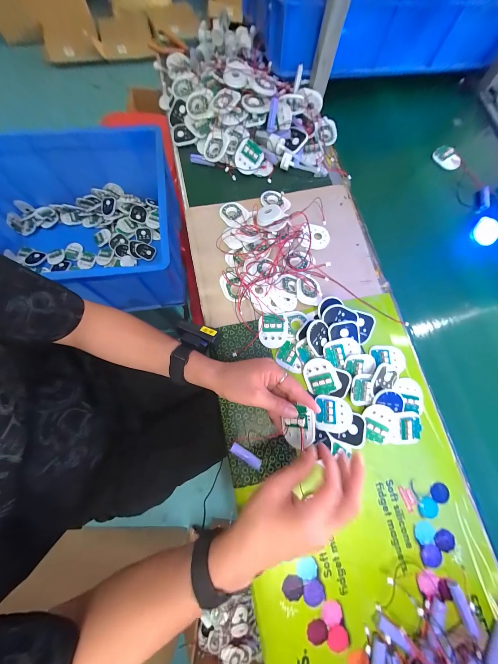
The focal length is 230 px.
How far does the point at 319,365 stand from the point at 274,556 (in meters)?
0.232

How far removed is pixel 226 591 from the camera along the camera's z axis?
0.764 ft

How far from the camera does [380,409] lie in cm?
35.2

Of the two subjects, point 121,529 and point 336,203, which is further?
point 121,529

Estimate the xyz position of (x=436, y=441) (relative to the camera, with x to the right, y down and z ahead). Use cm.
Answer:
(29.3, 17.2, 35.8)

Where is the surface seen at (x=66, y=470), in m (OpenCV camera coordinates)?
(-0.281, 0.214, 0.352)

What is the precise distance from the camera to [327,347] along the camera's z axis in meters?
0.365

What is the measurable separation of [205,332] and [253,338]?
0.084m

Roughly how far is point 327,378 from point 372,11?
2.200 ft

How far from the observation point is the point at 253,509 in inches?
9.50

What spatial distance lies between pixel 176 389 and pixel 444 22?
92.3 centimetres

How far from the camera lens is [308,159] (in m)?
0.492

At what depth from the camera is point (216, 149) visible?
1.566 feet

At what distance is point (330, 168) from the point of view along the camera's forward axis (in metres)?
0.491

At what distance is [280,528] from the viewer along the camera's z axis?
22.7cm

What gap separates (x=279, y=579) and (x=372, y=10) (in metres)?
0.947

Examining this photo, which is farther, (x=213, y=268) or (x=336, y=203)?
(x=336, y=203)

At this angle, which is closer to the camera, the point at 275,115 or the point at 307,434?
the point at 307,434

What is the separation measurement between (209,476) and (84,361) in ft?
2.512

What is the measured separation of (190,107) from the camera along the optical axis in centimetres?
49.7

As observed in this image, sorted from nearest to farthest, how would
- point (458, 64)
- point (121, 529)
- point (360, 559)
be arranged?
1. point (360, 559)
2. point (458, 64)
3. point (121, 529)

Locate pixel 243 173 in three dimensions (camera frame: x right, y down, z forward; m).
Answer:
(-0.012, -0.338, 0.487)

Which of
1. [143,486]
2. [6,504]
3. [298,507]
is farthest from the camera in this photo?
[143,486]
